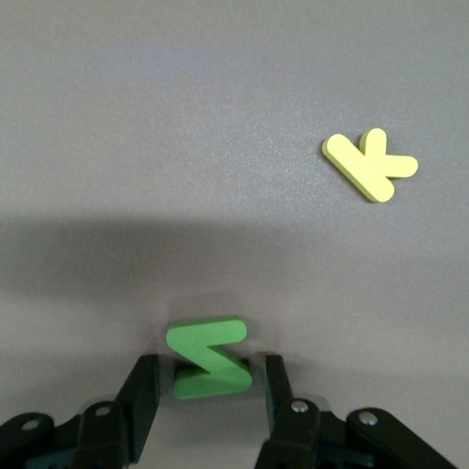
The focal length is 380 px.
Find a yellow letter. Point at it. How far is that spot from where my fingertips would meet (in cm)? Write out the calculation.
Where the fingertips would meet: pixel (210, 373), depth ≈ 16.4 cm
Yellow letter: pixel (370, 164), depth ≈ 14.4 cm
Ahead = object depth - fingertip depth = 14.4 - 16.4 = -2.0 cm
Right of the fingertips ≈ 6.3 cm
Down from the fingertips ≈ -8.7 cm
Total distance = sqrt(ahead^2 + right^2 + down^2) = sqrt((-2.0)^2 + 6.3^2 + (-8.7)^2) = 10.9 cm
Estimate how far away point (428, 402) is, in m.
0.162
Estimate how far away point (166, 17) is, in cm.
14.3
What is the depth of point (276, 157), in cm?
15.0
